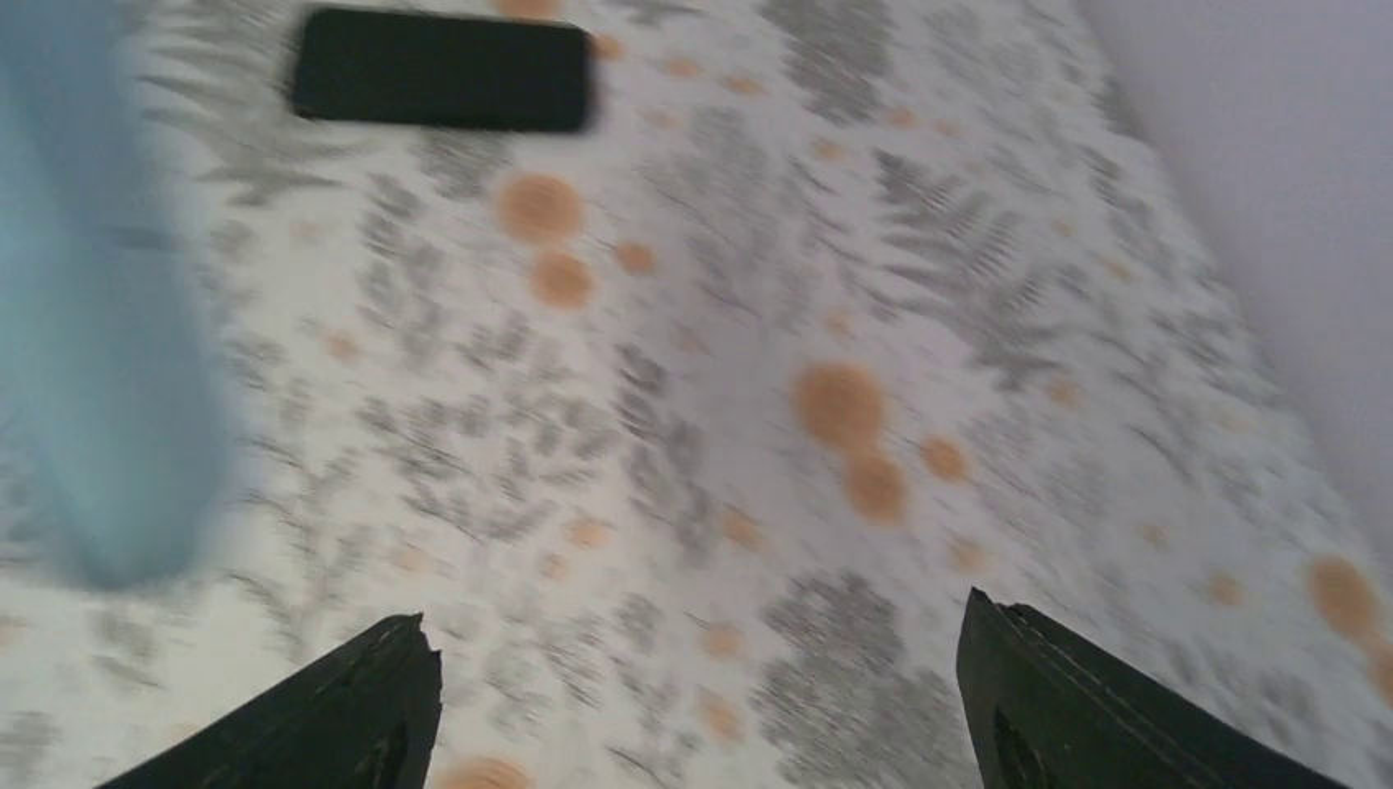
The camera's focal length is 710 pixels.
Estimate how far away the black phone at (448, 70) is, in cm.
34.4
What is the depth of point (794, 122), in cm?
39.6
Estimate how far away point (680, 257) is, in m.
0.347
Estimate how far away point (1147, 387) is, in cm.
37.0
